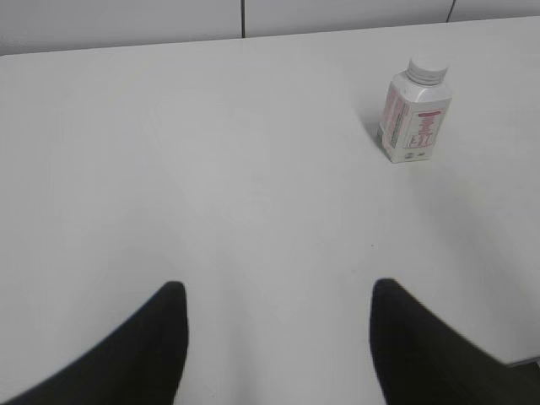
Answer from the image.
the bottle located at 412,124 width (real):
6 cm
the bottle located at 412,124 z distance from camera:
43 cm
